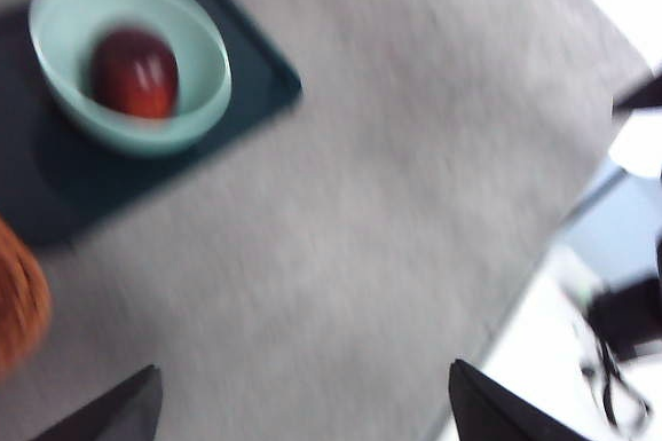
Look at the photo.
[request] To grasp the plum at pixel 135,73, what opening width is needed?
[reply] 5.6 cm.
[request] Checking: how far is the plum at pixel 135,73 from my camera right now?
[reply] 33.8 cm.
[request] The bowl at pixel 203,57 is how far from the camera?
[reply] 38.6 cm.
